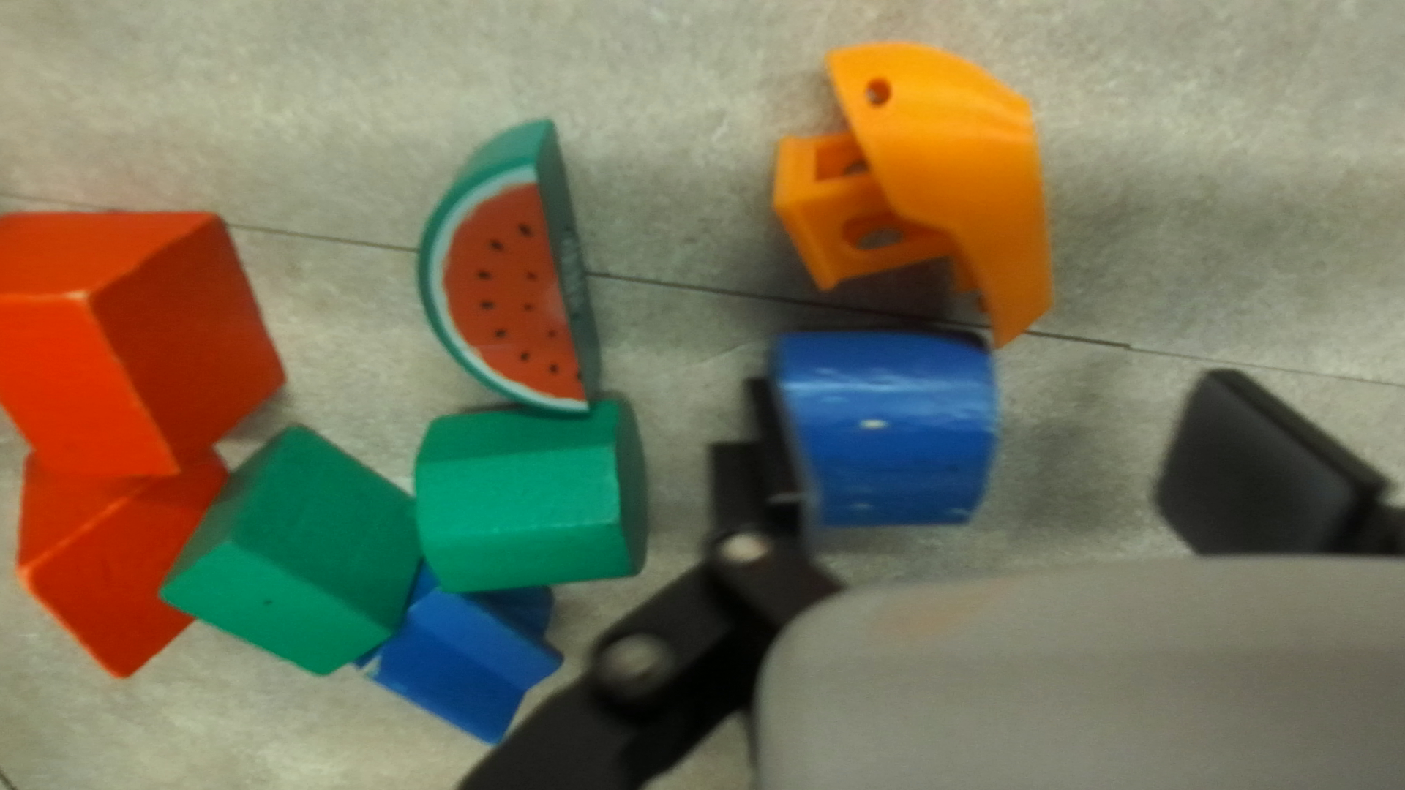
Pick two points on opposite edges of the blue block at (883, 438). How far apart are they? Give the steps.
Physical size ~ 3.9 cm
Edges: (881, 331), (886, 525)
Size in pixels = sqrt((886 - 881)**2 + (525 - 331)**2) = 194 px
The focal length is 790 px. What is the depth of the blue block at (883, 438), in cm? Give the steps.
Depth = focal length * physical size / size in pixels = 790 * 3.9 / 194 = 15.9 cm
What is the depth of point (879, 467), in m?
0.149
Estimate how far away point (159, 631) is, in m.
0.185
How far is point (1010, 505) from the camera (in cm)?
20.1
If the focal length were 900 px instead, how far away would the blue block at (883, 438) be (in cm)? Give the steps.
Depth = focal length * physical size / size in pixels = 900 * 3.9 / 194 = 18.1 cm
